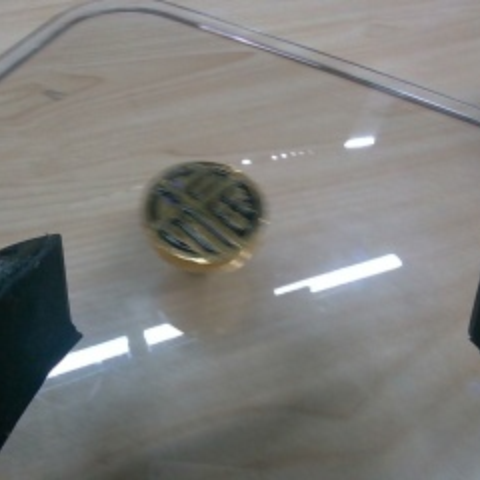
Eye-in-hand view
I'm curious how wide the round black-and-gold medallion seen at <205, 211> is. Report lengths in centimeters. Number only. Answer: 3.0
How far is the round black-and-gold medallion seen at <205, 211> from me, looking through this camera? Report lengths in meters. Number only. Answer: 0.113
